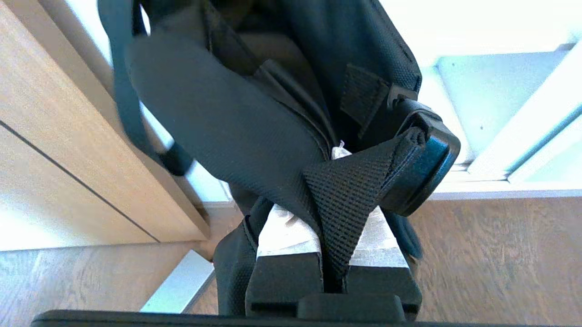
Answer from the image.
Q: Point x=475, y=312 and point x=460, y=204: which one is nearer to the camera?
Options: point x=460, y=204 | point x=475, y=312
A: point x=475, y=312
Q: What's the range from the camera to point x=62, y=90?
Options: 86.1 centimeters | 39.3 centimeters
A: 39.3 centimeters
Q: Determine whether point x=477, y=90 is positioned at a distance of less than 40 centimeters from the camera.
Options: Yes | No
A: No
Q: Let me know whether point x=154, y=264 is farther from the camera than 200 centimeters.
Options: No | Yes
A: No
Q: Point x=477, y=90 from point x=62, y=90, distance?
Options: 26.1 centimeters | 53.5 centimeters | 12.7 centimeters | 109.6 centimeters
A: 109.6 centimeters
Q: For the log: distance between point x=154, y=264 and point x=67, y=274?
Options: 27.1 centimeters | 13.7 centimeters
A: 27.1 centimeters
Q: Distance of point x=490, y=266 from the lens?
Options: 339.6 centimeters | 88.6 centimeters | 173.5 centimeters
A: 88.6 centimeters
